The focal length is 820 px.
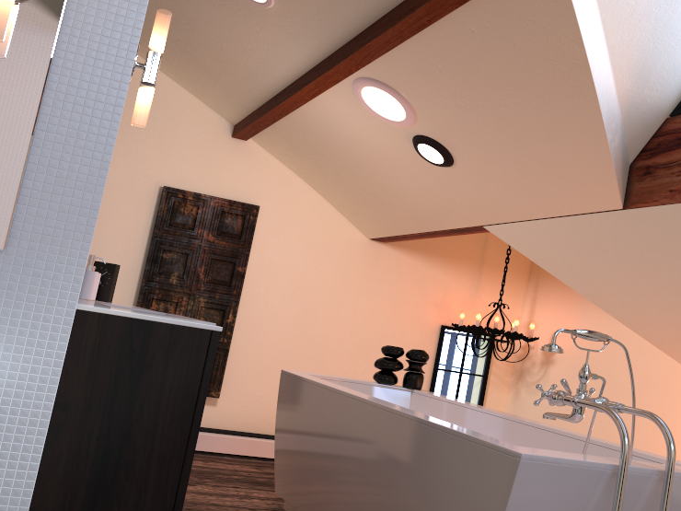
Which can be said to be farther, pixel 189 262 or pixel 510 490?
pixel 189 262

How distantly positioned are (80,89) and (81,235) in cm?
31

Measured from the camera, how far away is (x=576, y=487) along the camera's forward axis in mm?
2196

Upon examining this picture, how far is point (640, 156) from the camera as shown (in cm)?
331

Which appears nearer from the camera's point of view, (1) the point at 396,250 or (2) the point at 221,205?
(2) the point at 221,205

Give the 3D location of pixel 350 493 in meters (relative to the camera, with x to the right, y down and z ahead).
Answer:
(0.04, 0.89, 3.06)

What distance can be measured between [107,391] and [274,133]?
10.9 ft

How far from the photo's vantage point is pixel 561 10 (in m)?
2.58

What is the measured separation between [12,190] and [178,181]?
3643 millimetres

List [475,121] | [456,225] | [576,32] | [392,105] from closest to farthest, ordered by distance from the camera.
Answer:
1. [576,32]
2. [475,121]
3. [392,105]
4. [456,225]

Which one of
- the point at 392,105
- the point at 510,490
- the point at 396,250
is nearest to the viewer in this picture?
the point at 510,490

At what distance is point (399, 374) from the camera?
19.0 feet

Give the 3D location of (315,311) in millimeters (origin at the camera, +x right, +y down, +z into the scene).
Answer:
(-174, 384, 5578)

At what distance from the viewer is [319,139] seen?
15.6 ft

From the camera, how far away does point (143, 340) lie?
200 cm

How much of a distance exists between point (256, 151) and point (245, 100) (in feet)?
2.05

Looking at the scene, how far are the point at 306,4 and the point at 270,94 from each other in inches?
45.7

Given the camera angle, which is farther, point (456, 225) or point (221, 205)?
point (221, 205)

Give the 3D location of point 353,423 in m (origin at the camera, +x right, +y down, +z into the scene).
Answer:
(0.05, 0.64, 3.12)

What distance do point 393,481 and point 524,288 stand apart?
3683 millimetres

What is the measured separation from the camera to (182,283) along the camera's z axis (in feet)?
17.0

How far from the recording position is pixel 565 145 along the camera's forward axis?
10.5 feet

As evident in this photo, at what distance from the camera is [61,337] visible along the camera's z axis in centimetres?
170
